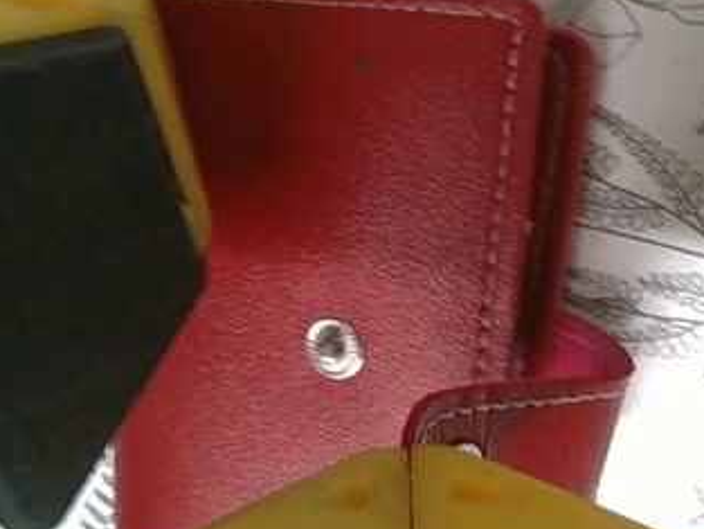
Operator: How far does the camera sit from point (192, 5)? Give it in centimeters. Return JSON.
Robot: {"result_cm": 12.6}
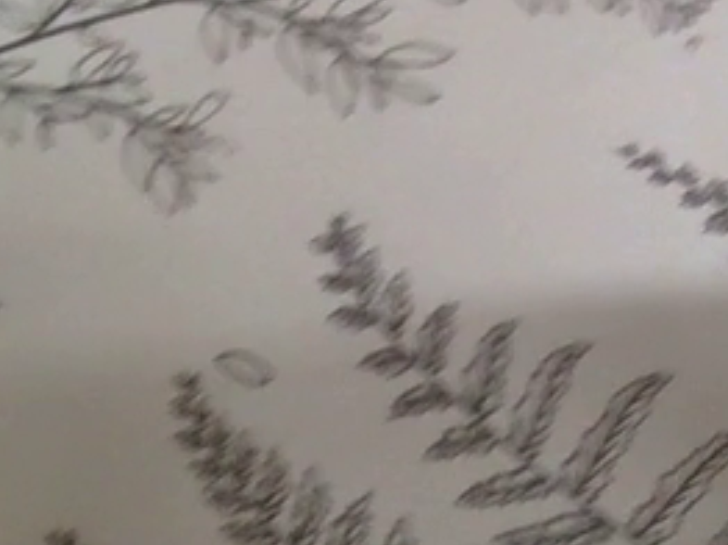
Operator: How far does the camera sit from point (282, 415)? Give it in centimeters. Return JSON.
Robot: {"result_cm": 10.0}
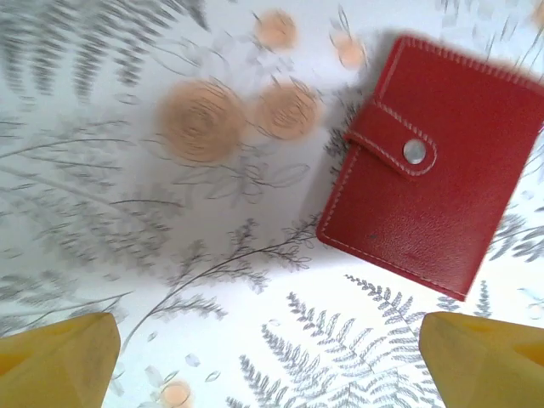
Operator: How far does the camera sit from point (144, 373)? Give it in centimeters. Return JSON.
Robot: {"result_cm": 15.5}
